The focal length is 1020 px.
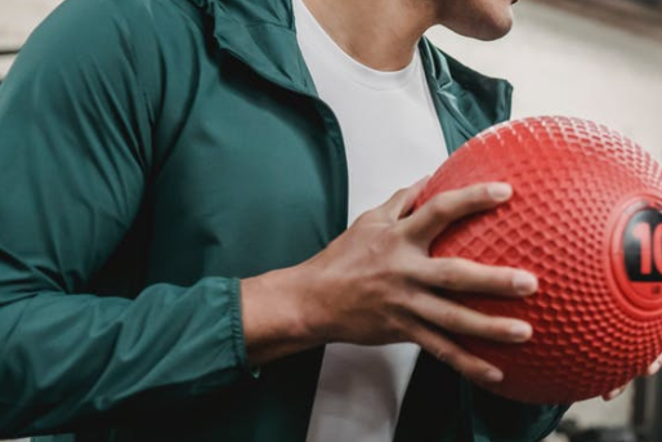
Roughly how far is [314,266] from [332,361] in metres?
0.29

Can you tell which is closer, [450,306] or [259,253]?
[450,306]

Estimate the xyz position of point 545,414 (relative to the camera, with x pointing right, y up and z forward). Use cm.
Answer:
(30, -27, 139)

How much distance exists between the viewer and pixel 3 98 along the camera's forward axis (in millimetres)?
1120

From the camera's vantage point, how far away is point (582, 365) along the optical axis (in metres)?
1.05

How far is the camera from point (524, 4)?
22.0 feet

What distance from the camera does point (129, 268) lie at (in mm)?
1211

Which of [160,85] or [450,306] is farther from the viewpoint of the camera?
[160,85]

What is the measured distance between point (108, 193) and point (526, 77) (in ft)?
19.0

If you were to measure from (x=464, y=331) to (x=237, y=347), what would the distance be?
0.22 metres

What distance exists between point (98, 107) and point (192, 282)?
0.69ft

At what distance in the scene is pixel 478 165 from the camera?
106 cm

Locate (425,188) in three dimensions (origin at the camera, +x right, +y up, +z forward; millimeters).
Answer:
(100, 34, 1078)

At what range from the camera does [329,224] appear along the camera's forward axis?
3.92 feet

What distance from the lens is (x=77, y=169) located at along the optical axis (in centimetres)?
107

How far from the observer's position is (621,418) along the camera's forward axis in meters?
6.66

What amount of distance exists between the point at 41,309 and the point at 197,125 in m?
0.27

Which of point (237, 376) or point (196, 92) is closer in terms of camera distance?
point (237, 376)

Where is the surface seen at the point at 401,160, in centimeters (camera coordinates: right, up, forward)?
(9, 8, 135)

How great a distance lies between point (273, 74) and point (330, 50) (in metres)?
0.18

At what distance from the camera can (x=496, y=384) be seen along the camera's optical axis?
107 cm
